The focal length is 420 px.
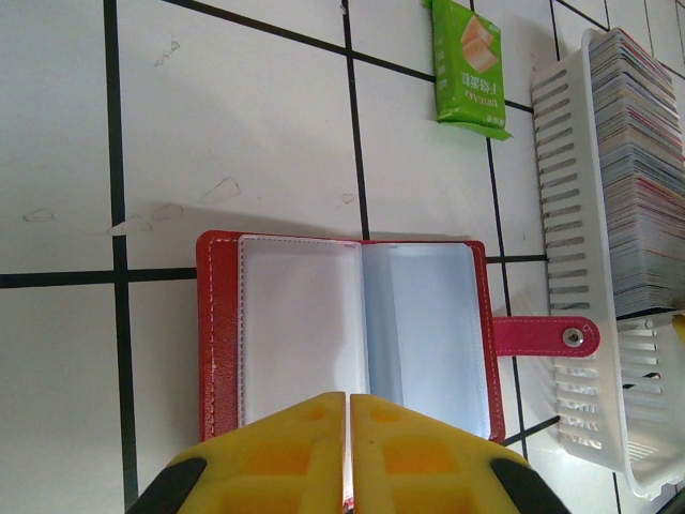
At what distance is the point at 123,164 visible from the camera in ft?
0.448

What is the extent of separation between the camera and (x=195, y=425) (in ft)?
0.458

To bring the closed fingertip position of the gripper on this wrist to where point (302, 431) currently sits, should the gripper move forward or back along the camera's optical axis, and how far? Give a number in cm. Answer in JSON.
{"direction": "back", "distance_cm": 2.1}

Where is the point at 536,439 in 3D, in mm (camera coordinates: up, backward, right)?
(-105, -244, 114)

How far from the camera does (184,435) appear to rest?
137mm

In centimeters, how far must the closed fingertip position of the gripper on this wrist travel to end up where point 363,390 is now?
7.4

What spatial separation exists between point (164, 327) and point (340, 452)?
92 millimetres

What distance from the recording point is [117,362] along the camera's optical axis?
129 mm

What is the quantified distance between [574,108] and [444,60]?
0.092m

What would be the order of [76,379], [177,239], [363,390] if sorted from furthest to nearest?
[363,390] > [177,239] > [76,379]

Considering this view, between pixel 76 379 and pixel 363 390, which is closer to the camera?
pixel 76 379

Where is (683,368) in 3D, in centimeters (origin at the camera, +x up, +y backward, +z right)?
(-7.5, -28.6, 23.4)

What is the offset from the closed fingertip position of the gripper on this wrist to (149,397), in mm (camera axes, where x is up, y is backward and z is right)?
(-9, -39, -62)

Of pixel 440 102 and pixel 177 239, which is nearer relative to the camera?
pixel 177 239

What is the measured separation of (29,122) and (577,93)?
0.896 ft

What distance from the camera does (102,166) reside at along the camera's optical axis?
5.23 inches

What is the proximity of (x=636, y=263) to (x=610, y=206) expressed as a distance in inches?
1.37

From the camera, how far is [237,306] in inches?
5.34

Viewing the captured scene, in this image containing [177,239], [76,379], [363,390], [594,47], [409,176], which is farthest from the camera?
[594,47]

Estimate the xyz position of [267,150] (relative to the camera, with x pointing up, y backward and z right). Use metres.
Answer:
(0.043, -0.167, -0.029)

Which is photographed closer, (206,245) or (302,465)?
(302,465)

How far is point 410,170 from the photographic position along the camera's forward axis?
0.691 ft

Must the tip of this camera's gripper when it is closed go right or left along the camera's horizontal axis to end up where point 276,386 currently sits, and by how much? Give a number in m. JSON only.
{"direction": "left", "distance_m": 0.023}

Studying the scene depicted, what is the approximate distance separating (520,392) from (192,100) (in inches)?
8.83

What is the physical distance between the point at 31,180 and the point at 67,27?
0.168ft

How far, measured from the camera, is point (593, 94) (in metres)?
0.246

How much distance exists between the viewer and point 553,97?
26.7 centimetres
